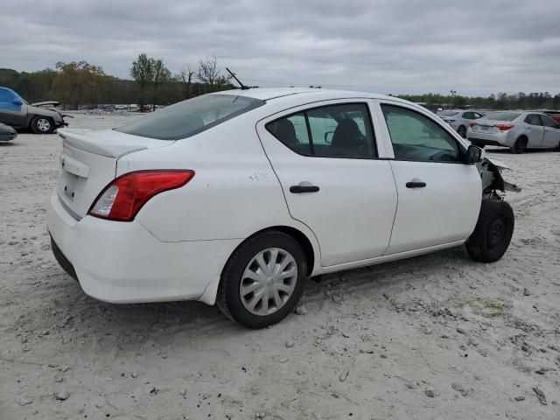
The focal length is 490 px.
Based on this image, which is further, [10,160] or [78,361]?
[10,160]

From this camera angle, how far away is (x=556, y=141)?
1814cm

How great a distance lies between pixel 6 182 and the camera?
8.02 m

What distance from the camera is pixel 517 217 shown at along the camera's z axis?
23.0 ft

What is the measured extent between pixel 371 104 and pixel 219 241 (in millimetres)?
1749

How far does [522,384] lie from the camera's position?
287 centimetres

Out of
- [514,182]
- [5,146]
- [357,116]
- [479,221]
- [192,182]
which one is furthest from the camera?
[5,146]

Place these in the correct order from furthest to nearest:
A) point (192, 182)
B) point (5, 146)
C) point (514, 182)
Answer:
point (5, 146) > point (514, 182) > point (192, 182)

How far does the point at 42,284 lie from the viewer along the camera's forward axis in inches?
154

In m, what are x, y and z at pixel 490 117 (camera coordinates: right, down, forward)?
(7.46, -3.27, 17.23)

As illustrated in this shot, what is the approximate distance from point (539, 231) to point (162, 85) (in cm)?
5726

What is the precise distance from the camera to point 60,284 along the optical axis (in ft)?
12.9

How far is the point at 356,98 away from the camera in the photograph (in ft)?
12.5

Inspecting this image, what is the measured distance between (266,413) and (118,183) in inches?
58.3

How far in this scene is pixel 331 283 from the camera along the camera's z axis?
4.23m

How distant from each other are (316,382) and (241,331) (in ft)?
2.39

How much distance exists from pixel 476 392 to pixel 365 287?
150 centimetres

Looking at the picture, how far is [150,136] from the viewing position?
3.25 m

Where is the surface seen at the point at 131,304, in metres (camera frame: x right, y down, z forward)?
(-1.11, 0.71, 3.63)

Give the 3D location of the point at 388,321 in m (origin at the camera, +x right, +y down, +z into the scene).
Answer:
(0.80, 0.82, 3.58)

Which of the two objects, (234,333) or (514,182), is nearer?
(234,333)

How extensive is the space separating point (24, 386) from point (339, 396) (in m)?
1.72

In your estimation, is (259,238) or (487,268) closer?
(259,238)
